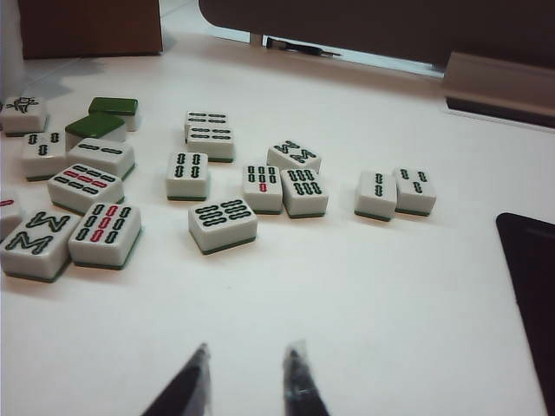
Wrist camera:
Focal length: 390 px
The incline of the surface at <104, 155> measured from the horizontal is 2 deg.
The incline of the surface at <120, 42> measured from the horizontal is 84 deg.
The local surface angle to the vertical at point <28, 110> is 86 deg.
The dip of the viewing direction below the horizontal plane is 37 deg.
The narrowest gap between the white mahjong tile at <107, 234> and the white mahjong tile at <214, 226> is 1.3 in.
